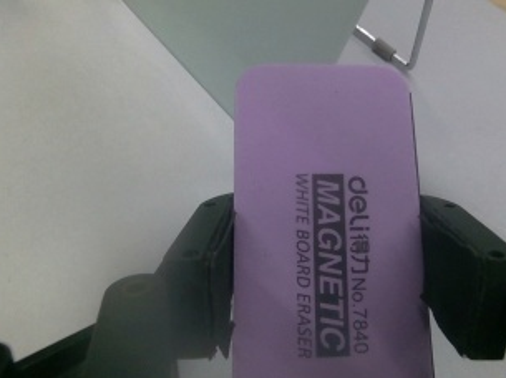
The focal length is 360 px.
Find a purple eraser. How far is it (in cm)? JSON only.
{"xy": [330, 335], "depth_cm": 8.2}
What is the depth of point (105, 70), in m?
0.240
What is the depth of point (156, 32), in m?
0.263
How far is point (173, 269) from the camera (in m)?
0.070
